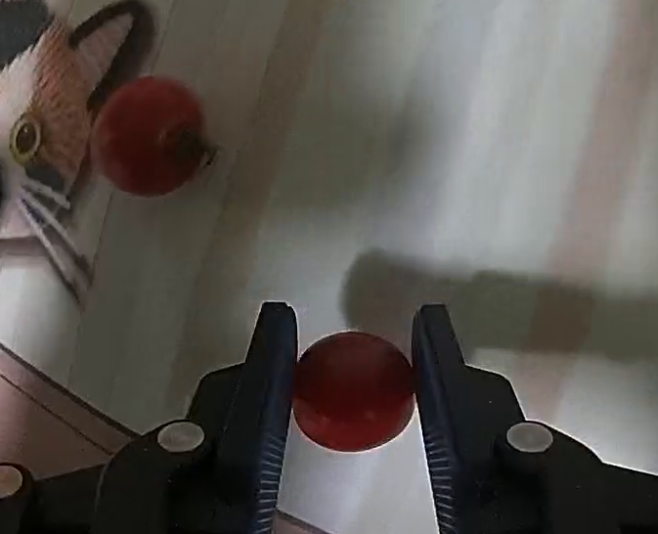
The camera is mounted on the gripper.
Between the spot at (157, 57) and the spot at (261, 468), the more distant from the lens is the spot at (157, 57).
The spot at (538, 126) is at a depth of 13.5 centimeters.
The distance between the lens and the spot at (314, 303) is 15.5 centimeters.
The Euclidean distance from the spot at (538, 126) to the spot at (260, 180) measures 7.3 centimeters.
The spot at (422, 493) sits 14.8 centimeters from the camera.
